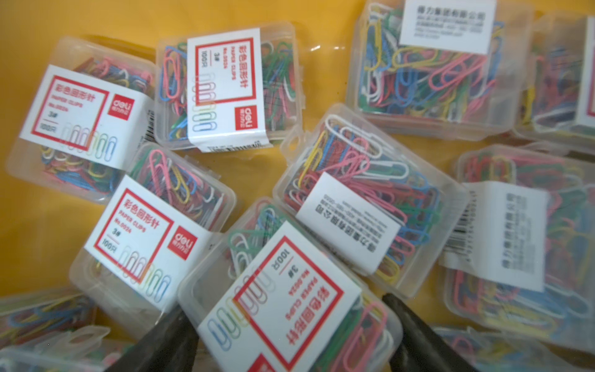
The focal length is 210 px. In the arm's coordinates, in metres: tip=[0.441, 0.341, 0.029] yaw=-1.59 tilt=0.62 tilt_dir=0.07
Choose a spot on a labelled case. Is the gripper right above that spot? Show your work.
Labelled case: pixel (428, 104)
Spot straight below the gripper: (292, 304)
Offset right in the picture ~ 0.060 m
Offset up in the picture ~ 0.083 m
Picture right, in the arm's axes = (cos(yaw), sin(yaw)) = (cos(-1.59), sin(-1.59)) = (-0.019, -1.000)
Picture up, in the arm's axes = (-sin(yaw), cos(yaw)) = (1.000, -0.019)
Move = offset right * picture right + offset up * picture up = 0.060 * (-0.019, -1.000) + 0.083 * (1.000, -0.019) = (0.082, -0.062) m
Target = tip + move = (0.441, 0.341) + (0.082, -0.062) = (0.523, 0.279) m
Distance to move = sqrt(0.082**2 + (-0.062)**2) = 0.103 m
Lined up (within 0.02 m)? 0.103 >= 0.02, so no
